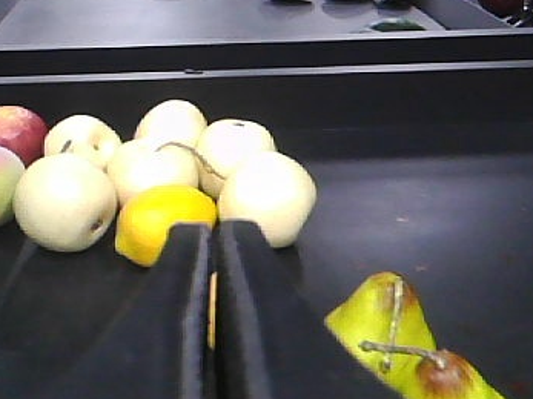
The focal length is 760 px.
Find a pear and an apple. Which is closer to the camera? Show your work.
Pear: pixel (384, 312), depth ≈ 44.9 cm
Apple: pixel (63, 195), depth ≈ 62.4 cm
Depths: 44.9 < 62.4
Closer to the camera: pear
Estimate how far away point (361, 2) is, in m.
1.402
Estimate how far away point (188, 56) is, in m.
0.958
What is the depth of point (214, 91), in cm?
86.1
